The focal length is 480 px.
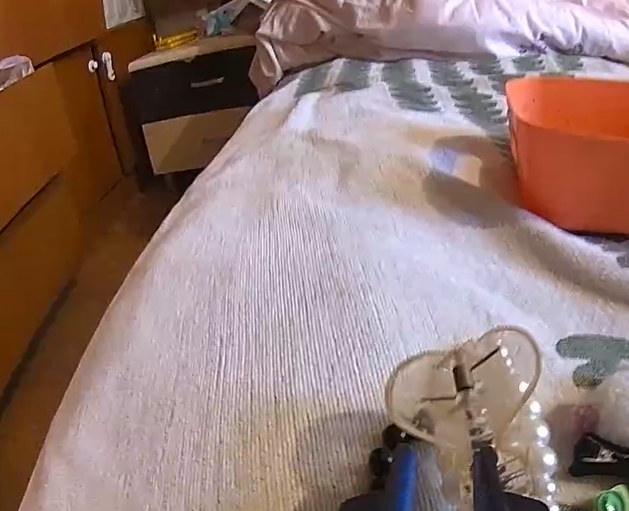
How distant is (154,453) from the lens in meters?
0.17

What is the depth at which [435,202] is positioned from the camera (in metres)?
0.28

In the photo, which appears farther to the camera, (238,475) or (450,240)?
(450,240)

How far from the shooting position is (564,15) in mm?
601

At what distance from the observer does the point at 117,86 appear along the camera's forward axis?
4.245 feet

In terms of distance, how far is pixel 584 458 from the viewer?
0.405ft

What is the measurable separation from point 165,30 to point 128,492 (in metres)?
1.67

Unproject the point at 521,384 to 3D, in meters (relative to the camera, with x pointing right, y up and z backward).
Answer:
(0.060, -0.037, -0.127)

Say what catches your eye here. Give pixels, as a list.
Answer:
- pearl strand (544, 455)

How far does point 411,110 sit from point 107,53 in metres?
1.18

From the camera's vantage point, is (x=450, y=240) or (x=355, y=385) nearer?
(x=355, y=385)

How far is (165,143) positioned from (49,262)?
23.82 inches

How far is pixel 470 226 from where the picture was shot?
0.26m

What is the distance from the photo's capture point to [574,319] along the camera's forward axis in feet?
0.64

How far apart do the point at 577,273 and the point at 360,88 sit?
0.37 meters

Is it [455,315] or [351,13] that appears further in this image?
[351,13]

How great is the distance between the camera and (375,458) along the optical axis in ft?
0.46

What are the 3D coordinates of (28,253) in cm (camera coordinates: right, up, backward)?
(-56.8, 3.0, -82.0)
